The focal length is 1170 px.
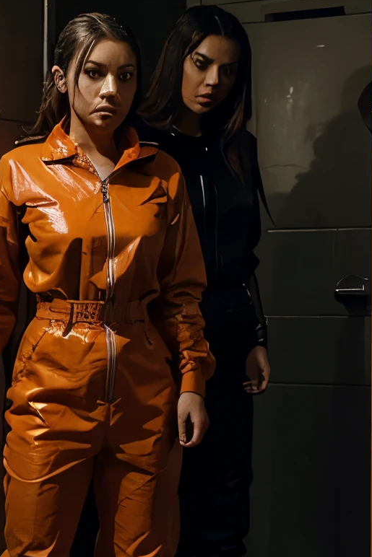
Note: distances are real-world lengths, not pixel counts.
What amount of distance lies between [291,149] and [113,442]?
1.77m

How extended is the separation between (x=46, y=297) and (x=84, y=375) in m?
0.22

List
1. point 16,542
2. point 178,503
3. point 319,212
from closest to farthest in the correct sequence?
point 16,542
point 178,503
point 319,212

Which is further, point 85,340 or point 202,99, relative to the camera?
point 202,99

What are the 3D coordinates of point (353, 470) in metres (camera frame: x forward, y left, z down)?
(3.97, -0.57, 0.66)

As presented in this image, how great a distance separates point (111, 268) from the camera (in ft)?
8.66

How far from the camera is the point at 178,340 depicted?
282 centimetres

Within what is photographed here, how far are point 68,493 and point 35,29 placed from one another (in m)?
1.31

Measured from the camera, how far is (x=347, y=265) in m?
4.00

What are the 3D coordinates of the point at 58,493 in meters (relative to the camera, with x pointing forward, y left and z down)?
(2.61, 0.28, 0.48)

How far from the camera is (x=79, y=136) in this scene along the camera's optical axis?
280 centimetres

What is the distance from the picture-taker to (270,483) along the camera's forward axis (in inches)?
162

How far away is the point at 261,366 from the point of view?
331 centimetres

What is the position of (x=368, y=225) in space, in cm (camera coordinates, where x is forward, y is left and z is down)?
(399, -62, -18)

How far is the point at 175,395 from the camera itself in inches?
109

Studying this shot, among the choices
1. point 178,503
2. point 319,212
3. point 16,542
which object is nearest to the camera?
point 16,542

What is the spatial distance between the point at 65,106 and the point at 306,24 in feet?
4.89

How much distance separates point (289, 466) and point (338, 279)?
2.22ft

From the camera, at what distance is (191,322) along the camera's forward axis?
2.85 m

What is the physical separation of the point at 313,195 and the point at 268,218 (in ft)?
0.64

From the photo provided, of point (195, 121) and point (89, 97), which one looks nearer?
point (89, 97)

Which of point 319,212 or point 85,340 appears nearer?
point 85,340

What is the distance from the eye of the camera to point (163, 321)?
113 inches
